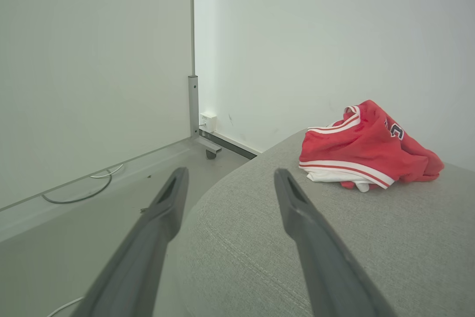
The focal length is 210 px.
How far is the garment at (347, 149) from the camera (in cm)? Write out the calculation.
Actual size ≈ 18.7 cm
Endpoints: (299, 158), (411, 138)
Apparent size = sqrt((411 - 299)^2 + (158 - 138)^2) = 114 px
Depth = focal length * actual size / apparent size = 210 * 18.7 / 114 = 34.4 cm
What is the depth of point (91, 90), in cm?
67.9
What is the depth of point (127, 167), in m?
0.99
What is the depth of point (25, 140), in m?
0.60
